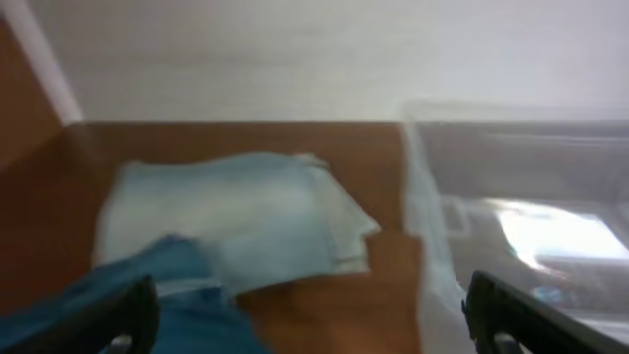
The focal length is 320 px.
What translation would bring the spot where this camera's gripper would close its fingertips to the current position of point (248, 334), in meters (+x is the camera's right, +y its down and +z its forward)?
(-0.050, 0.082, 0.139)

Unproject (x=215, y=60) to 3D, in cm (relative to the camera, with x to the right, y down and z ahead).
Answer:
(-18.9, -21.9, 59.4)

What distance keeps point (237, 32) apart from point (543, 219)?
1.821 ft

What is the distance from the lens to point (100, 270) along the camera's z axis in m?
0.288

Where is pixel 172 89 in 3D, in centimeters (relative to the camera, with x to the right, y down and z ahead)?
(-28.6, -17.4, 63.0)

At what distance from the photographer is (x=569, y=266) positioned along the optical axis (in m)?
0.344

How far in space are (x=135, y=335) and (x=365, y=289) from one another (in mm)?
275

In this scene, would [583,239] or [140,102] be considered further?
[140,102]

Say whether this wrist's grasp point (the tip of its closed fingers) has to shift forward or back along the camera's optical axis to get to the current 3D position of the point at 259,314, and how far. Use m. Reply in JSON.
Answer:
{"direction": "forward", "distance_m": 0.216}

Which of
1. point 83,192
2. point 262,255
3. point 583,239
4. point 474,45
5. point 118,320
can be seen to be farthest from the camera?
point 474,45

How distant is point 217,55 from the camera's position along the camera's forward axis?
0.589 meters

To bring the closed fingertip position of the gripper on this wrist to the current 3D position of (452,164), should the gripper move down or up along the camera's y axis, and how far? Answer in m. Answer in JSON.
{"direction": "up", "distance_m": 0.050}

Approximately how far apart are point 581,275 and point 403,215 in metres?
0.194

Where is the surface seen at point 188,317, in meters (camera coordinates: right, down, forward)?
(-0.095, 0.103, 0.235)

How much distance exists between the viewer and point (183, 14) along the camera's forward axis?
1.811ft

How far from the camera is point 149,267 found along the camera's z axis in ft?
0.910

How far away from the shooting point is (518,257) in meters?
0.355

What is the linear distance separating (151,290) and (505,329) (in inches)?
3.74

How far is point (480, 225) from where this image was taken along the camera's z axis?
39.6 cm

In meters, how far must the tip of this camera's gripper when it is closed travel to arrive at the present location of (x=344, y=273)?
0.262

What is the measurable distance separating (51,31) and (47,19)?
21 mm

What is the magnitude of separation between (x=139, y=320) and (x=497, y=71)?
667mm

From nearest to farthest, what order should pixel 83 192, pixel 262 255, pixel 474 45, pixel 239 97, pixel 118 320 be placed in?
1. pixel 118 320
2. pixel 262 255
3. pixel 83 192
4. pixel 474 45
5. pixel 239 97

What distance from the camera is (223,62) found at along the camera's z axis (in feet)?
1.953

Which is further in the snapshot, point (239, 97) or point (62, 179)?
point (239, 97)

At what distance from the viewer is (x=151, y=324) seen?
9.2cm

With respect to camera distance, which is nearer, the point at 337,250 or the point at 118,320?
the point at 118,320
